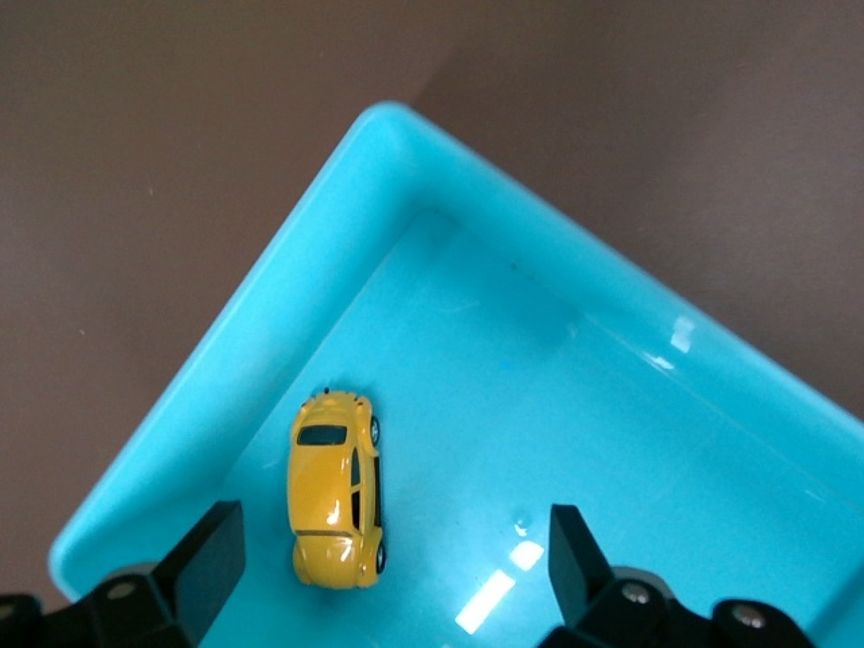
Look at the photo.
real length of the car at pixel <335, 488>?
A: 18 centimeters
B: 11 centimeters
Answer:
B
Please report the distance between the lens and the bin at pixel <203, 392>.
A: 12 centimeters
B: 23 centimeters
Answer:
B
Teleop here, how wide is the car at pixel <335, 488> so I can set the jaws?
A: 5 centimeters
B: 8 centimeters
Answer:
A
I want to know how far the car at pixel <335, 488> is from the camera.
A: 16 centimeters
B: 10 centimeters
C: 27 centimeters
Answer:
C
